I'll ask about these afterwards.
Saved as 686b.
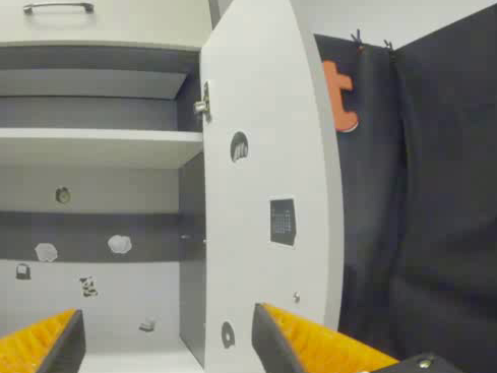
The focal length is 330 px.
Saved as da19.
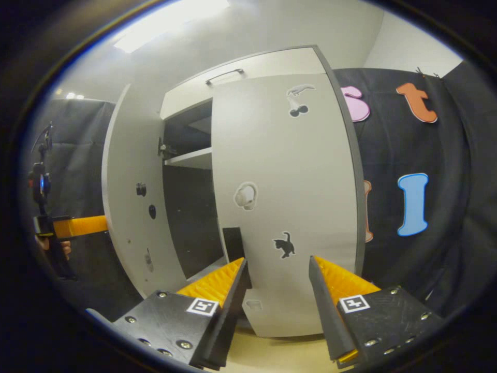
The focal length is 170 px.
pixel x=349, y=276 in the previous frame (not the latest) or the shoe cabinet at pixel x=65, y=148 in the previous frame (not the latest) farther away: pixel x=349, y=276 in the previous frame (not the latest)
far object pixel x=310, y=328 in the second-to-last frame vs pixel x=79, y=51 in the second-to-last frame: pixel x=79, y=51 in the second-to-last frame
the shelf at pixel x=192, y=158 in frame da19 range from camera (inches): 17.3
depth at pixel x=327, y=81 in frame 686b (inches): 37.0
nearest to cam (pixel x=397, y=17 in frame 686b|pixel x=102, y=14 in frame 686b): pixel x=102, y=14 in frame 686b
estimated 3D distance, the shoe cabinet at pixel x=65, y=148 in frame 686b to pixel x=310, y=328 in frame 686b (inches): 18.4
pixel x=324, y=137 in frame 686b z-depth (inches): 8.7
